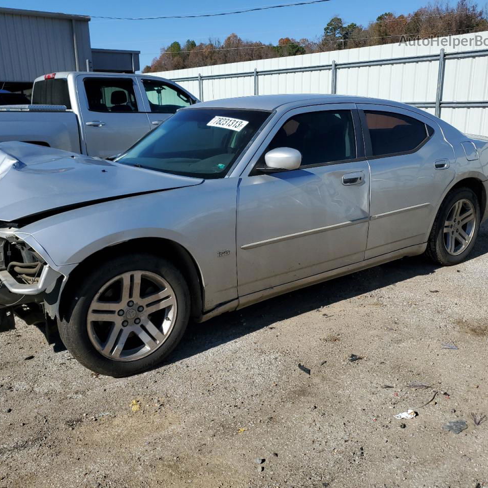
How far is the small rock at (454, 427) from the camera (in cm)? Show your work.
Opposite edges: (444, 429), (467, 425)
Real size ≈ 12.7 cm
Size in the image = sqrt((467 - 444)^2 + (429 - 425)^2) = 23 px
Focal length ≈ 530 px
Distance from the camera = focal length * real size / size in the image = 530 * 12.7 / 23 = 292.7 cm
